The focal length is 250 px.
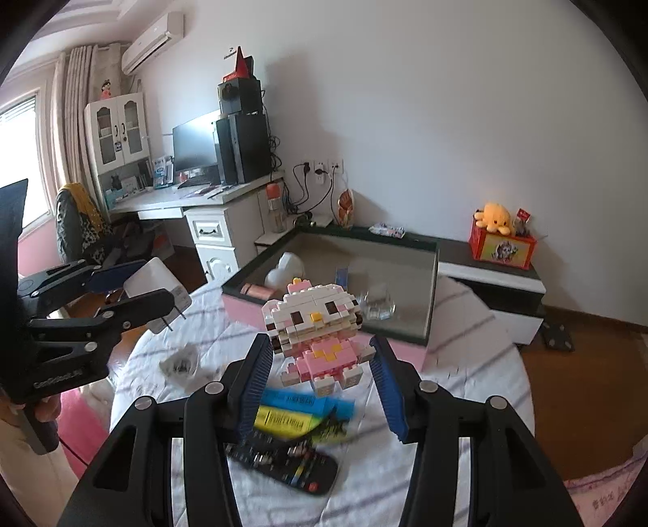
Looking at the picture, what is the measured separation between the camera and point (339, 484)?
0.523 ft

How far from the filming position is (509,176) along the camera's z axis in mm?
896

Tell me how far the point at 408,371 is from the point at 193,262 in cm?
225.2

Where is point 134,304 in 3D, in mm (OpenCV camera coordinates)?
(-110, 16, 119)

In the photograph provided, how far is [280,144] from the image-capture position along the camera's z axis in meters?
1.296

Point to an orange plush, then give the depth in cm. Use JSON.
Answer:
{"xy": [496, 217], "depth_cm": 88.0}

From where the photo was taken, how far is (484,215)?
941mm

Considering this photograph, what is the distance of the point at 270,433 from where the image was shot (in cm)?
20.1

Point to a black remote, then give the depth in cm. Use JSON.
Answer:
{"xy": [283, 462], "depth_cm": 17.4}

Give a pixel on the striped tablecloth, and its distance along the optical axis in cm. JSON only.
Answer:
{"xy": [466, 365], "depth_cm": 24.7}

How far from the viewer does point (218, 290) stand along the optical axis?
417mm

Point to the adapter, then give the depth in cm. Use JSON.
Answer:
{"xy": [154, 274], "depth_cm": 14.8}

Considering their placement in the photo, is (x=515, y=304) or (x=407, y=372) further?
(x=515, y=304)

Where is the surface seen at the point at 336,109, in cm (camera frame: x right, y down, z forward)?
(9.4, -87.0, 107.8)

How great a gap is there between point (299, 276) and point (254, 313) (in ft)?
0.328

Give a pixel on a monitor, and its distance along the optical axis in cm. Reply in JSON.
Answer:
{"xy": [194, 142], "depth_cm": 130.8}

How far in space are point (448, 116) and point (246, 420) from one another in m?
1.321

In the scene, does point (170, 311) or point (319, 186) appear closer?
point (170, 311)

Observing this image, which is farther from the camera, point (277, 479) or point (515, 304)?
point (515, 304)

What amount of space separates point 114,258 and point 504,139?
2444 mm

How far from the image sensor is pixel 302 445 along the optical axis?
0.589ft

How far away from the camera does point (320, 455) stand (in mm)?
181
